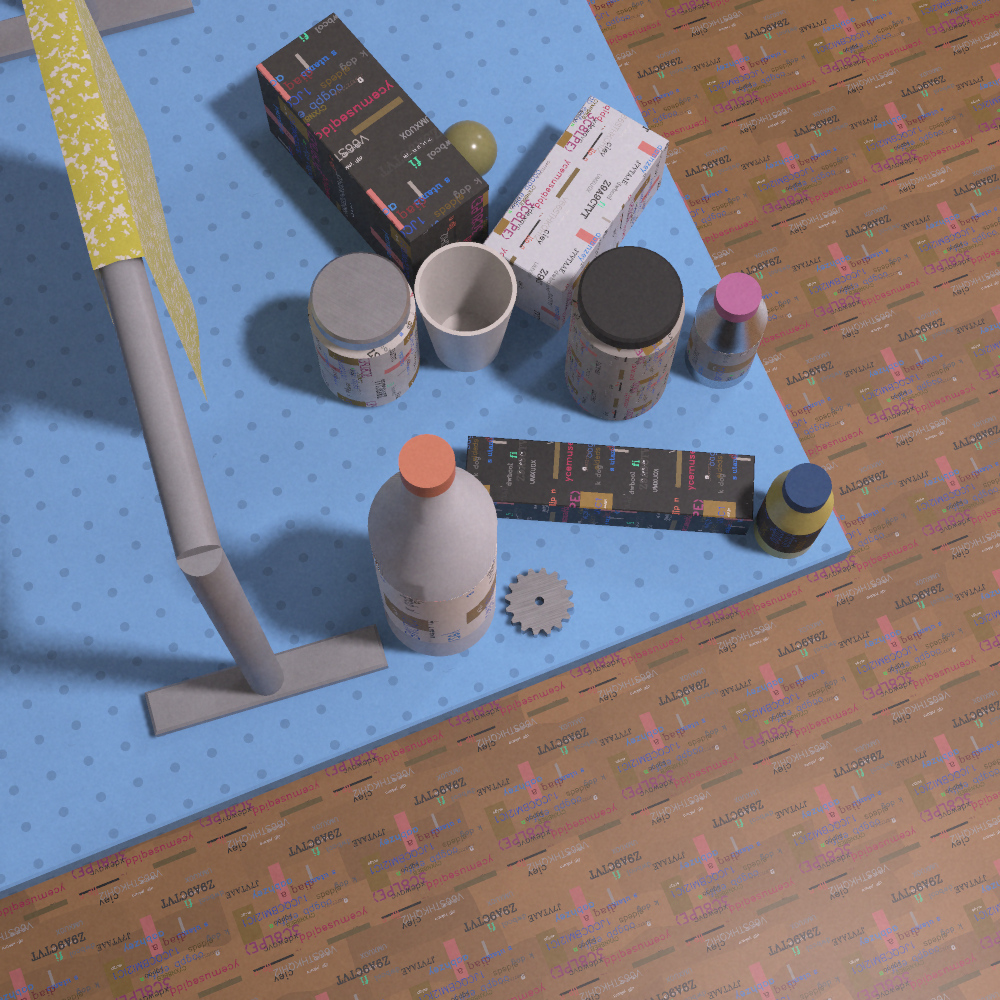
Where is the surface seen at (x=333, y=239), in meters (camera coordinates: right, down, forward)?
(-0.121, -0.189, 1.347)

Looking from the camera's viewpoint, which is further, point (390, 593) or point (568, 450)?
point (568, 450)

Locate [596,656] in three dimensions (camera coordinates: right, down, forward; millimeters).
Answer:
(66, 107, 1274)

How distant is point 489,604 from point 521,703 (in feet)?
3.29

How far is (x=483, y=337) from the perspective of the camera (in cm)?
123.8

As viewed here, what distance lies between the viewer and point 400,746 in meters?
2.17

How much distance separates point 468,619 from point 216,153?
42.4 centimetres

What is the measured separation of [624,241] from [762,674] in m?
0.96

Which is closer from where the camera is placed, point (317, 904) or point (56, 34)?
point (56, 34)

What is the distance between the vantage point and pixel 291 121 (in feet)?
4.27

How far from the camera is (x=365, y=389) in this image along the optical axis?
4.164ft

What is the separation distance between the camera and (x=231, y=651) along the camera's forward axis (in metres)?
1.12

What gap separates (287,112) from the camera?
4.244 feet

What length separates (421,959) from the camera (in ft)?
6.89

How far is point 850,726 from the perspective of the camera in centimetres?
218.2

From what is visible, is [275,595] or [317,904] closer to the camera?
[275,595]

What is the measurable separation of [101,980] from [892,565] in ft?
3.42
